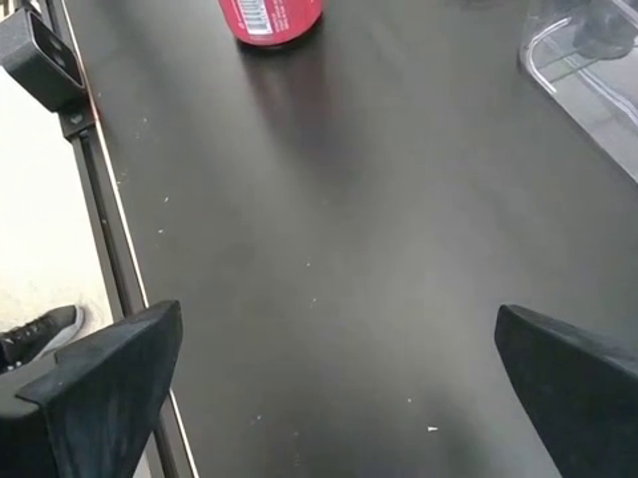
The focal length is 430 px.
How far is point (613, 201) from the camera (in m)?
0.21
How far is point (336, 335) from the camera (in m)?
0.21
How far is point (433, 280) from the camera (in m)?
0.21
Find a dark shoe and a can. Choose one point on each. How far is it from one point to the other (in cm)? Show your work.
Dark shoe: at (33, 339), depth ≈ 108.1 cm
Can: at (266, 21), depth ≈ 26.5 cm
Offset across the image ≈ 75.9 cm
Depth offset = 108.1 - 26.5 = 81.6 cm
Straight-line distance = √(offset across the image² + depth offset²) = √(75.9² + 81.6²) = 111.4 cm
